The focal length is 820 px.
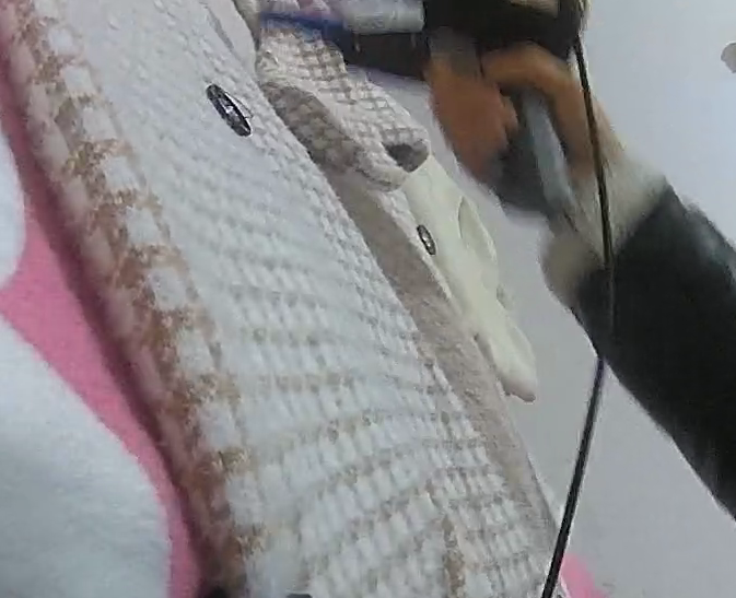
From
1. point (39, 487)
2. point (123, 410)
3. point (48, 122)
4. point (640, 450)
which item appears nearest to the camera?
point (39, 487)

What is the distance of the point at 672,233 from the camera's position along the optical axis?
0.442 meters

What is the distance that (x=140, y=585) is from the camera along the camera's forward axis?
0.405 ft

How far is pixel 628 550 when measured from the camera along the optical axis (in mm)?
1474

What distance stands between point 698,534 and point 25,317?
154.2 cm

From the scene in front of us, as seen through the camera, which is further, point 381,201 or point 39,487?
point 381,201

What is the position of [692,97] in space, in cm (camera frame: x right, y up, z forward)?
(75.9, 48.1, 175.7)

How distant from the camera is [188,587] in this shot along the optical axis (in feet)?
0.445

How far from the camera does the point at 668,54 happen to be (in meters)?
1.818

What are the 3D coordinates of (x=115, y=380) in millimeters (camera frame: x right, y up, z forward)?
(-49, -15, 153)

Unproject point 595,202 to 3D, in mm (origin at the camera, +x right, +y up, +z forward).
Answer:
(127, 55, 441)

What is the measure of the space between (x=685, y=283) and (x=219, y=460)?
0.358 metres

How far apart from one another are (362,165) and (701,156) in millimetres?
1397

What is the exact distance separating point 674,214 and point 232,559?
37.5 centimetres

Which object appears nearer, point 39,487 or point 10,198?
point 39,487

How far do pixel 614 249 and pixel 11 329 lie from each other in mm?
376

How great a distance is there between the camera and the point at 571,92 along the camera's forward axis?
443mm

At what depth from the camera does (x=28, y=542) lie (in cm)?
10.5

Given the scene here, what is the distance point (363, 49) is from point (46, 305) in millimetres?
379

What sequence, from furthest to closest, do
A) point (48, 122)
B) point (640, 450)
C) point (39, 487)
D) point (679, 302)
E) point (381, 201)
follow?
point (640, 450) → point (381, 201) → point (679, 302) → point (48, 122) → point (39, 487)

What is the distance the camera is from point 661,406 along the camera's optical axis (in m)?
0.463

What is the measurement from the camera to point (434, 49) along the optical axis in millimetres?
463

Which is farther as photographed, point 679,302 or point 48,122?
point 679,302
